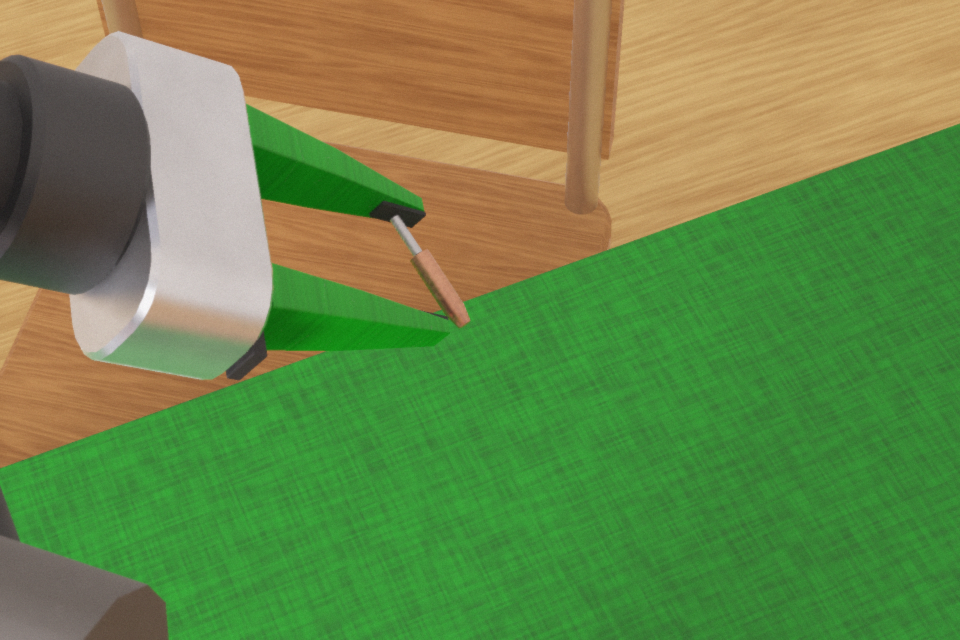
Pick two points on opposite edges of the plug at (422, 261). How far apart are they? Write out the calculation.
Physical size ≈ 5.0 cm
Edges: (393, 217), (464, 324)
Size in the image = √((464 - 393)² + (324 - 217)²) = 128 px
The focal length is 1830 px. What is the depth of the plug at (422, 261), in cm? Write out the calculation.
Depth = focal length × physical size / size in the image = 1830 × 5.0 / 128 = 71.5 cm
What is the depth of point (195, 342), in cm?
59.8
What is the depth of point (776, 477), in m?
0.897
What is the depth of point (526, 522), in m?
0.883
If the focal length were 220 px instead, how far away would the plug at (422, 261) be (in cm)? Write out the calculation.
Depth = focal length × physical size / size in the image = 220 × 5.0 / 128 = 8.6 cm
